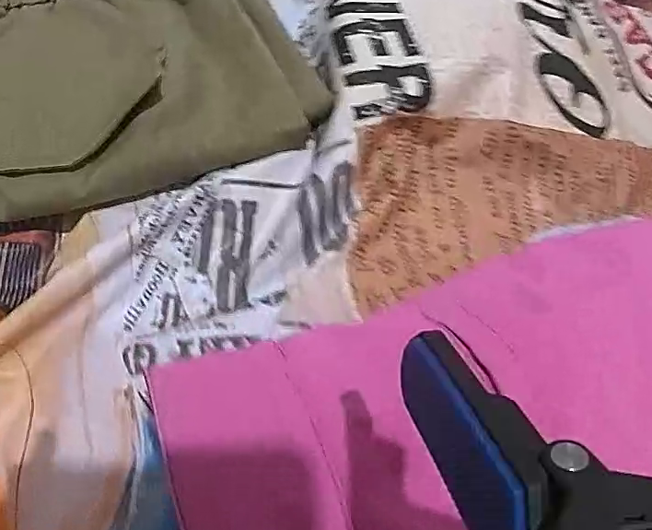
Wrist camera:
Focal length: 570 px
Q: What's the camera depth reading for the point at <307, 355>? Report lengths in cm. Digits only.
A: 17.8
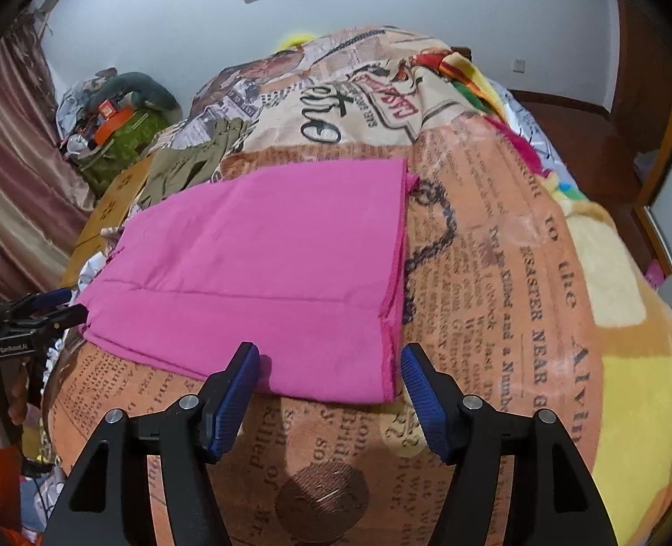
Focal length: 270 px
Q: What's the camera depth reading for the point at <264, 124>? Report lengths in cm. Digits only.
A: 36.0
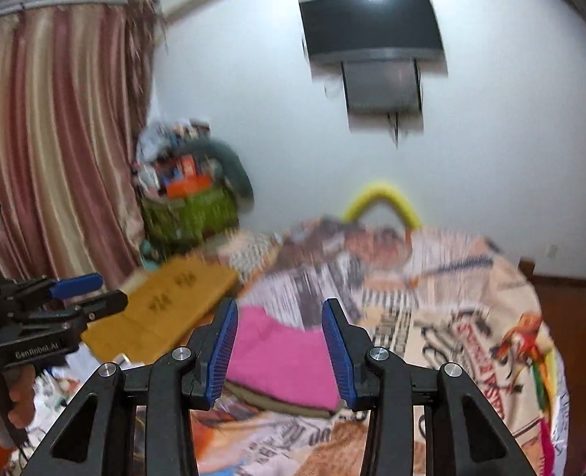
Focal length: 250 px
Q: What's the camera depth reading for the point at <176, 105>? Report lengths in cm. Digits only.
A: 166.5
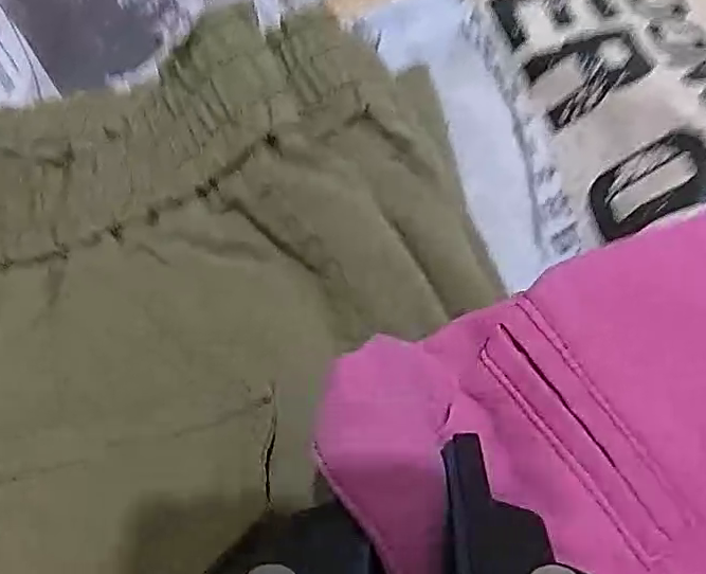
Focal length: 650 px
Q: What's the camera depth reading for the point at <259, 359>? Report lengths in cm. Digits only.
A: 16.2
